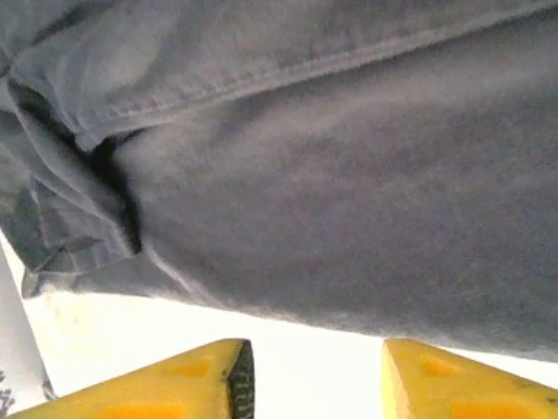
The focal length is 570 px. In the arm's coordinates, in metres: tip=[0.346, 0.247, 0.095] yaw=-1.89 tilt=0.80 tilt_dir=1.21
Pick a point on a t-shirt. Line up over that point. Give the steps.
T-shirt: pixel (428, 88)
Where the gripper would land: (547, 196)
Error right in the image ≈ -0.038 m
Error up in the image ≈ 0.021 m
Image right, in the arm's axes = (cos(yaw), sin(yaw)) = (cos(-1.89), sin(-1.89)) = (-0.314, -0.949)
Image up, in the arm's axes = (-sin(yaw), cos(yaw)) = (0.949, -0.314)
Move = error right * image right + error up * image up = -0.038 * (-0.314, -0.949) + 0.021 * (0.949, -0.314) = (0.032, 0.029) m
Target = tip + move = (0.346, 0.247) + (0.032, 0.029) = (0.378, 0.276) m
Distance to move = sqrt(0.032^2 + 0.029^2) = 0.043 m
Lined up already (within 0.02 m)? 0.043 >= 0.02, so no
